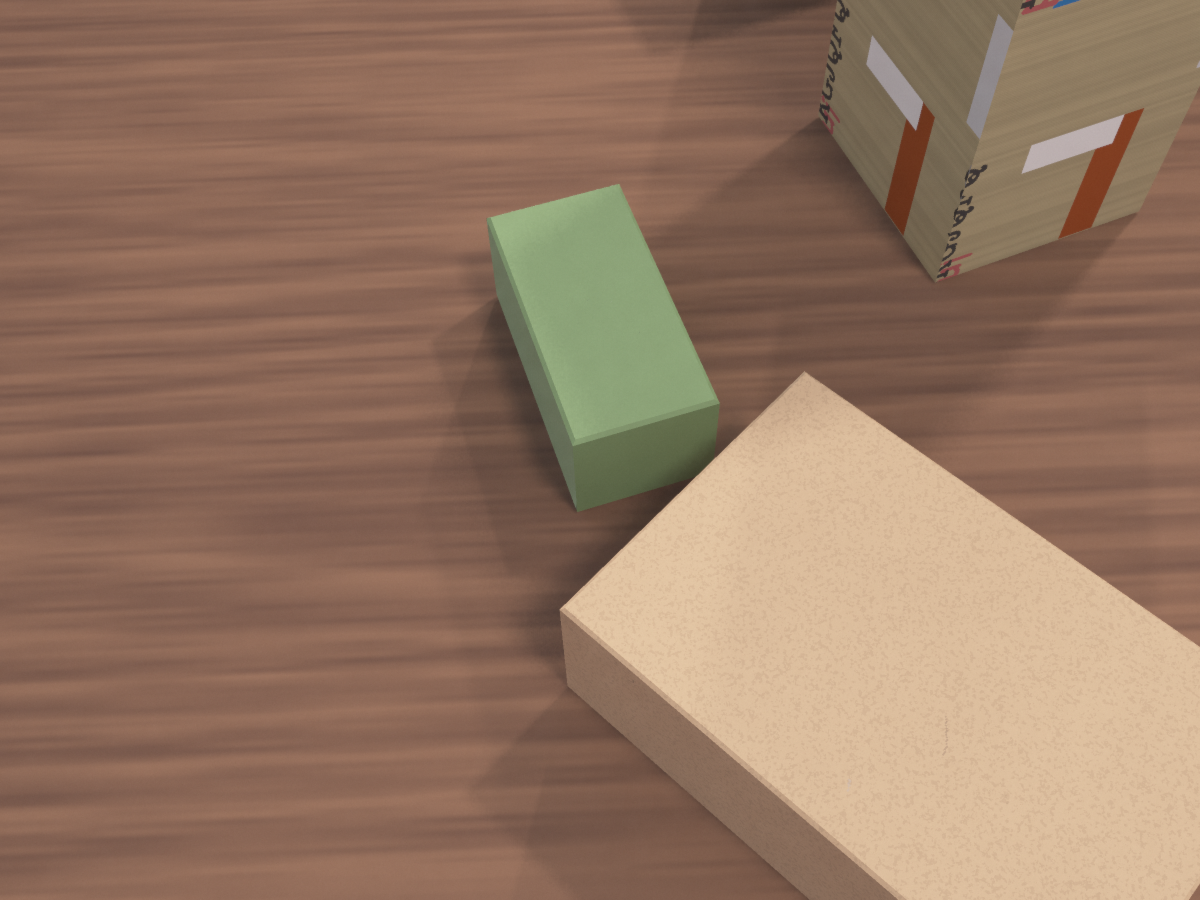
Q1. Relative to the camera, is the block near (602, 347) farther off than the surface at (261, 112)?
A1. No

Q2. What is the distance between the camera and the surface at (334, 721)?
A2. 30.1 centimetres

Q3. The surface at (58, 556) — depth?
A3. 32.4 centimetres

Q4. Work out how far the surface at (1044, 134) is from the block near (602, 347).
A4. 12.2 centimetres

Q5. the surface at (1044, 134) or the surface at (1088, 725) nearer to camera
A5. The surface at (1088, 725)

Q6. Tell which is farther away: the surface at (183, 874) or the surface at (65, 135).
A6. The surface at (65, 135)

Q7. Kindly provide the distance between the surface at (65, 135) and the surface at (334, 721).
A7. 21.2 centimetres

